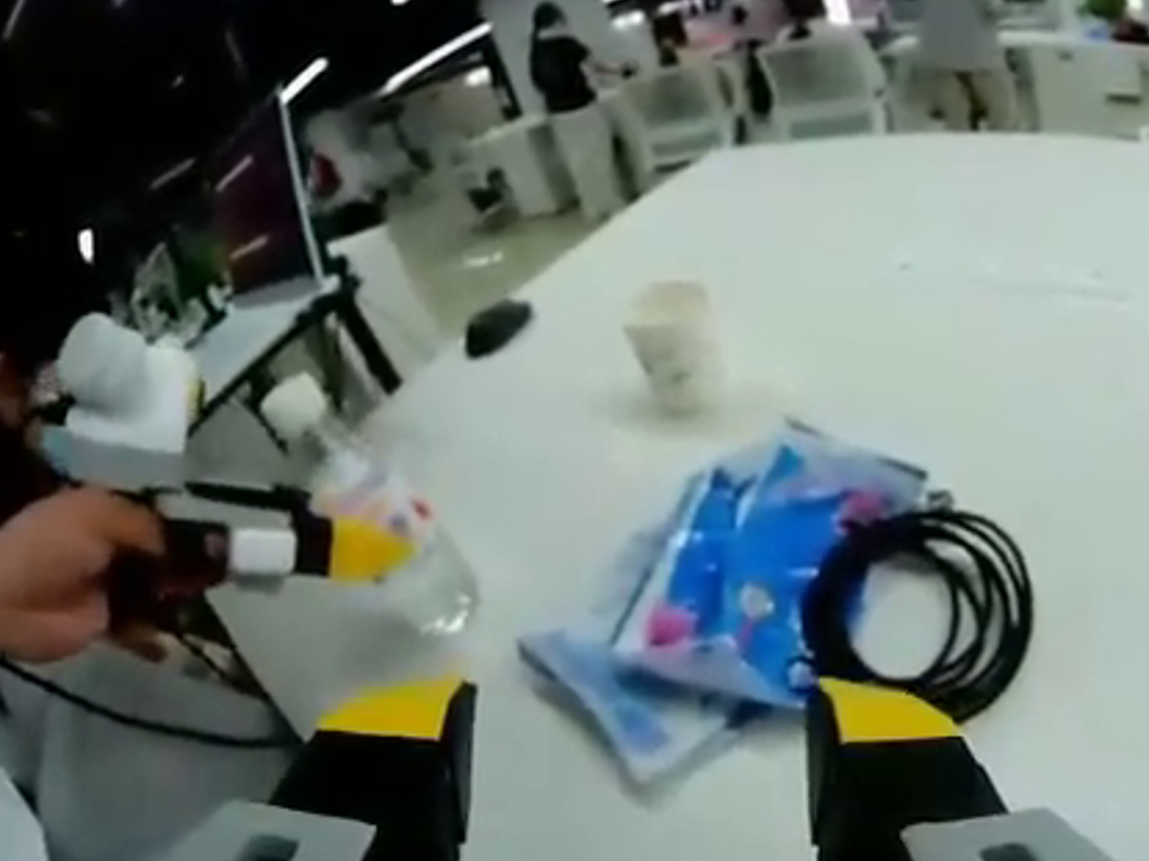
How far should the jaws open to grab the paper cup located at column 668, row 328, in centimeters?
Probably around 5.4 centimeters.
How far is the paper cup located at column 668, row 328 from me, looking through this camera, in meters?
I'd say 0.388 meters.
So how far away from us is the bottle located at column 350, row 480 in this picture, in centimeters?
I'd say 27.1 centimeters.
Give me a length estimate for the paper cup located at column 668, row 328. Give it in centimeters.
About 9.8 centimeters, I think.
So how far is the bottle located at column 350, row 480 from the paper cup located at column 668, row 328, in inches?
8.8 inches or so.
